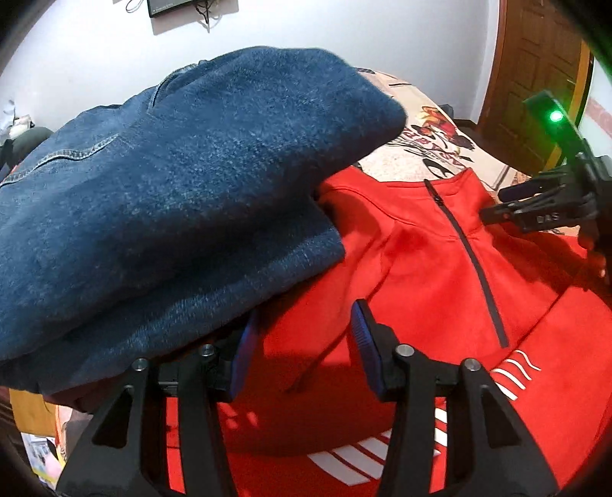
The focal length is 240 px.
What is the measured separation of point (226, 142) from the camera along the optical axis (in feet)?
0.160

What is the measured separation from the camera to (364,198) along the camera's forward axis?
0.142m

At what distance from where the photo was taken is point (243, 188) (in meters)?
0.051

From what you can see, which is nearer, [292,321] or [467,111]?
[292,321]

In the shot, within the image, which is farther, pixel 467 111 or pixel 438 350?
pixel 467 111

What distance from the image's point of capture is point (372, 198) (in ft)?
0.480

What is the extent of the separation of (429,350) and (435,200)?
14.0 cm

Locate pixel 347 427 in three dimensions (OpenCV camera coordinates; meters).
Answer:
(0.021, 0.094, 0.093)

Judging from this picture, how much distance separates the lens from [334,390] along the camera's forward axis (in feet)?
0.331

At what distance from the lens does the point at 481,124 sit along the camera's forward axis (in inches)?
55.35

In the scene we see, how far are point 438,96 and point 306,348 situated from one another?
193.2 centimetres

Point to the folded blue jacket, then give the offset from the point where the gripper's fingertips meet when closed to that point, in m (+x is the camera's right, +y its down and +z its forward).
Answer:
(172, 199), offset (-0.028, -0.045, -0.087)

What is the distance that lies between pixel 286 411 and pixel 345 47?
1.441 metres

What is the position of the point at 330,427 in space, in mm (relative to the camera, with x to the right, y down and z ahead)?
(12, 93, 93)

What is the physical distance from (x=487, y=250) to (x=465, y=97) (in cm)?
204.4

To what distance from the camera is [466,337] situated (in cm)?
13.4

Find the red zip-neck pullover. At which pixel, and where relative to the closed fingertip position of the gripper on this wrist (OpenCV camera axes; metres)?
(416,275), offset (0.078, -0.014, 0.022)

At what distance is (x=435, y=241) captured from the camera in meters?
0.162

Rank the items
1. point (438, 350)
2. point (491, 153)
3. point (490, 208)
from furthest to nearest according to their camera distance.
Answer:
point (491, 153), point (490, 208), point (438, 350)
